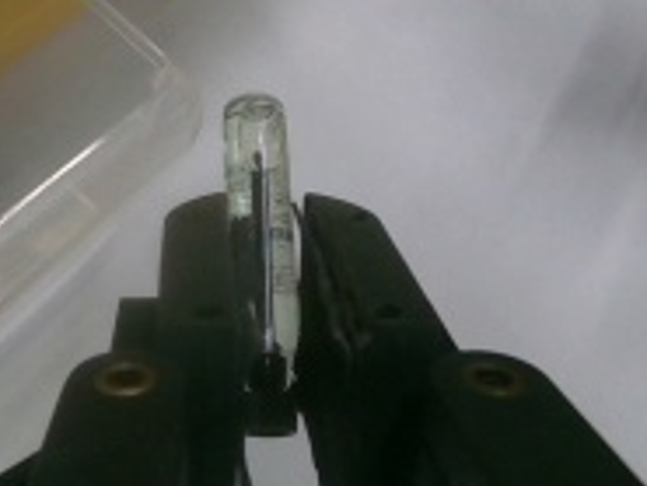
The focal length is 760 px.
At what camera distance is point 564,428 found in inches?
2.69

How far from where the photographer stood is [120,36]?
170 mm

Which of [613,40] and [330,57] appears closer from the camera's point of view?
[330,57]

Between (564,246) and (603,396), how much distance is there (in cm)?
6.2

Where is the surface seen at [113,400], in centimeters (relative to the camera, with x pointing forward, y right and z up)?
(6.7, -1.9, -1.4)

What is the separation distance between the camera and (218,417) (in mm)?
77

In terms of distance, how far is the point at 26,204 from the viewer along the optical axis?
142mm

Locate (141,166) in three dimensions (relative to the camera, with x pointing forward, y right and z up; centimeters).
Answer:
(16.3, -4.0, 1.7)

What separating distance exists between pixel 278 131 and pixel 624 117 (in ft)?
1.06

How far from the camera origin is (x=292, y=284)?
0.09m

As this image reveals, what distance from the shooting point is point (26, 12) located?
190 mm

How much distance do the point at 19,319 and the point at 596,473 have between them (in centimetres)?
20.5

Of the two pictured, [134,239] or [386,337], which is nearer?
[386,337]

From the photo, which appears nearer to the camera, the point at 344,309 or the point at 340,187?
the point at 344,309

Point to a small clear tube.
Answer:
(257, 201)

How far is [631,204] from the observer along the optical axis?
14.19 inches

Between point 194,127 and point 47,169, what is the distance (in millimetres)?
104

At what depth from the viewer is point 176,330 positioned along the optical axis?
0.08 meters
